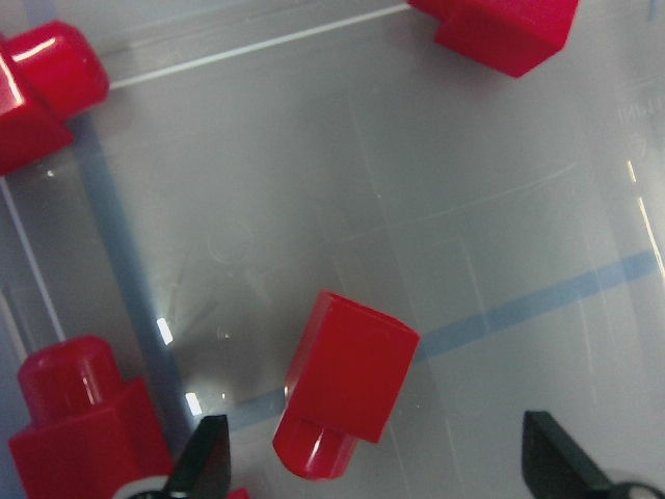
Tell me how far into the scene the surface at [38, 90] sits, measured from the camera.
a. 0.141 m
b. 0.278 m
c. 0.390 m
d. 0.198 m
a. 0.141 m
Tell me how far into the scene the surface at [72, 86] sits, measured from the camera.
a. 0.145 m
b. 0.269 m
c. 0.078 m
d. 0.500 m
a. 0.145 m
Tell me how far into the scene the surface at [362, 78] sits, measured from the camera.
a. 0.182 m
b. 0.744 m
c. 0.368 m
a. 0.182 m
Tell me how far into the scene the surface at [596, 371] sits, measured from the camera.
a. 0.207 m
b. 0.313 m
a. 0.207 m
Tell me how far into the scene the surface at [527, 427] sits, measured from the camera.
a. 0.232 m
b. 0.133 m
b. 0.133 m
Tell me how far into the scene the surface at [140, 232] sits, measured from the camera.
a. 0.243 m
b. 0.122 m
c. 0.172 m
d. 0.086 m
c. 0.172 m
